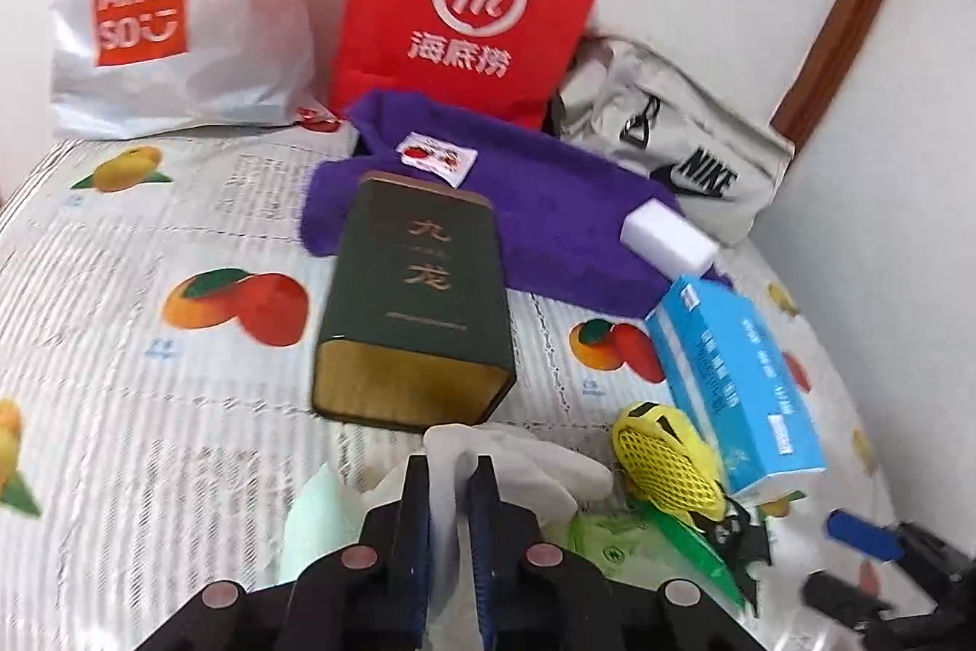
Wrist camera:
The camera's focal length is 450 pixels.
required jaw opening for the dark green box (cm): 7
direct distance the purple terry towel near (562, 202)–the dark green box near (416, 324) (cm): 29
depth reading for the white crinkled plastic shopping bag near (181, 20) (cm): 21
